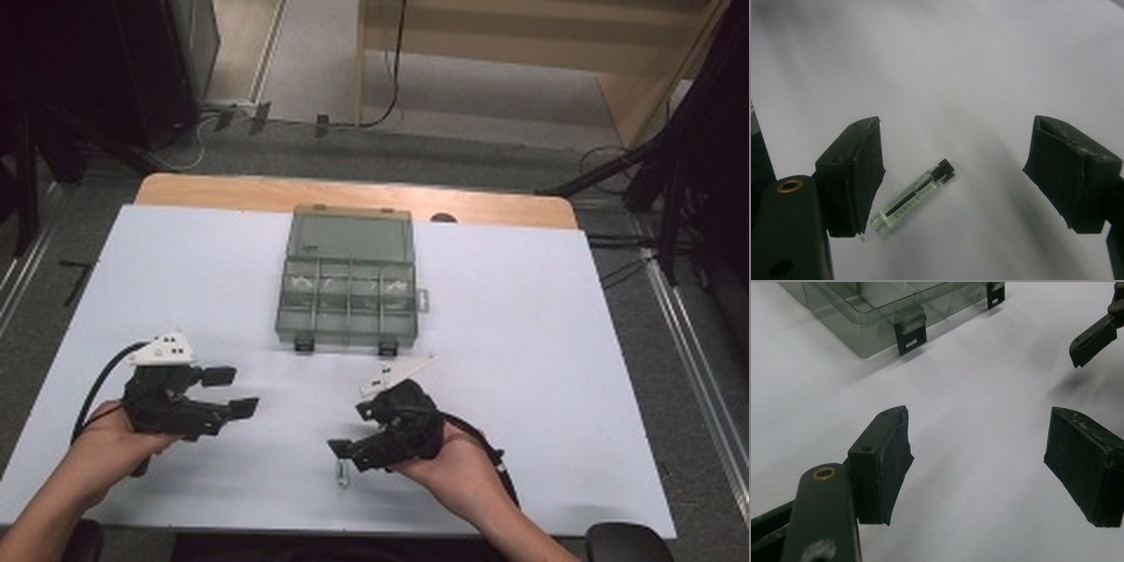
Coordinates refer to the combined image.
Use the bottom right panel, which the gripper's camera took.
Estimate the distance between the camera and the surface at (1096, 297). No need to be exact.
334 mm.
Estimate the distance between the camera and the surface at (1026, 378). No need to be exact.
222 mm.
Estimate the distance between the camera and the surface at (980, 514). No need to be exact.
150 mm.
